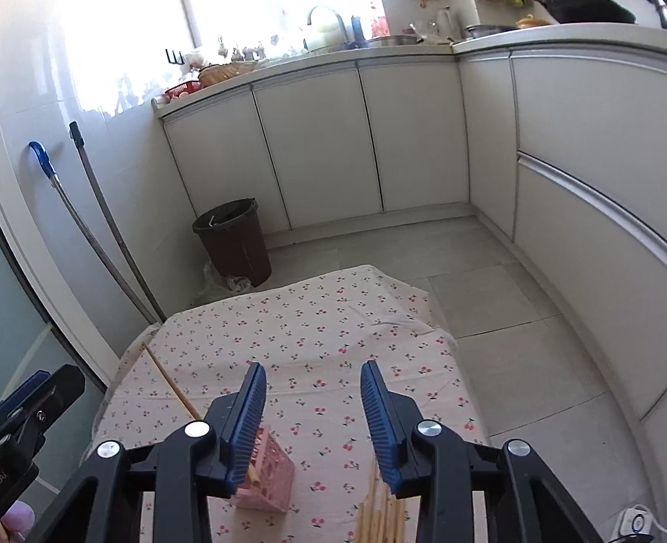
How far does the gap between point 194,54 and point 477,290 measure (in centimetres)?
178.5

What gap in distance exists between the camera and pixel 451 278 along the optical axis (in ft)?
3.20

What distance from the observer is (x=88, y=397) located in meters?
0.42

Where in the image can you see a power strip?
[637, 524]

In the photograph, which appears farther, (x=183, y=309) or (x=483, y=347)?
(x=183, y=309)

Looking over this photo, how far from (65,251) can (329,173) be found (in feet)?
3.18

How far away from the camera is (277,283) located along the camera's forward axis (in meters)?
1.15

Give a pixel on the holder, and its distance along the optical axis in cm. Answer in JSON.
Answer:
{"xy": [268, 480], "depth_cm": 23.8}

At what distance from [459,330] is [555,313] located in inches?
13.09

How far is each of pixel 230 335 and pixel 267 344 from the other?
87mm

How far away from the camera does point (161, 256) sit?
95.0cm

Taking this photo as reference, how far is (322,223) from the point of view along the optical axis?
51.73 inches

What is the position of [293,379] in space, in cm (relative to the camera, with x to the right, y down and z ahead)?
(-5.8, 15.8, 42.9)

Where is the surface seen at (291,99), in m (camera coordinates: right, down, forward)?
(-0.145, -0.651, 1.014)

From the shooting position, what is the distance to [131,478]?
0.05 m

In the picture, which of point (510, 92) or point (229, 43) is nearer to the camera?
point (510, 92)

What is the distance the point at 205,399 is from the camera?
16.52 inches

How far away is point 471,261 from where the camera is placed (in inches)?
40.96

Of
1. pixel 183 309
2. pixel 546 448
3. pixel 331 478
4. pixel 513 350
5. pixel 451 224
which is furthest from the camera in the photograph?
pixel 451 224
